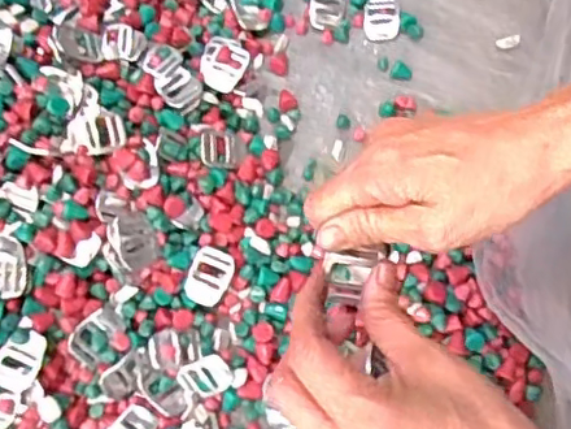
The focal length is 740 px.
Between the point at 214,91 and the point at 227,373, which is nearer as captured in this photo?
the point at 227,373

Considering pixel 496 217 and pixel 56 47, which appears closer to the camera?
pixel 496 217

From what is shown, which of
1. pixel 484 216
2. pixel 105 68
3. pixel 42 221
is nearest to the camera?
pixel 484 216

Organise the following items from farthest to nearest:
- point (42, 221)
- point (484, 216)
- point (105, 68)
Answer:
point (105, 68)
point (42, 221)
point (484, 216)

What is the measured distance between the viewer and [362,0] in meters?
0.61

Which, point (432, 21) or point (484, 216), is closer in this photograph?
point (484, 216)

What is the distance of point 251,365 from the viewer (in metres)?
0.53

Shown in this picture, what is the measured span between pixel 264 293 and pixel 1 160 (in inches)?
8.01

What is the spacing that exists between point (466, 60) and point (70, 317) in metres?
0.36

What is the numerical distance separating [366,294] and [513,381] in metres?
0.23

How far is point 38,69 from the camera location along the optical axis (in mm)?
536

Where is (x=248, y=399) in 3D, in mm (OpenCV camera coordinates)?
(-26, 131, 525)

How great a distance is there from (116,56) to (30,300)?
192mm

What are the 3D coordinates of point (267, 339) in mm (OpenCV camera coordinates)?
(-12, 89, 526)

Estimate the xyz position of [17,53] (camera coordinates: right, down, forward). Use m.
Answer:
(-0.192, -0.115, 0.536)

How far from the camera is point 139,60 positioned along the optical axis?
1.903 feet

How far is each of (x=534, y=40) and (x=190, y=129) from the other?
0.27 meters

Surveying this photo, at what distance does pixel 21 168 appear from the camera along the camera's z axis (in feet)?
1.68

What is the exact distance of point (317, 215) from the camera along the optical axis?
0.33m

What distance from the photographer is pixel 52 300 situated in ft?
1.68

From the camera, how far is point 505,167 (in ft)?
0.97

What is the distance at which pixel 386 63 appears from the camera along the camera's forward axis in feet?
1.94

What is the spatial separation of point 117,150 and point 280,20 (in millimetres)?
174
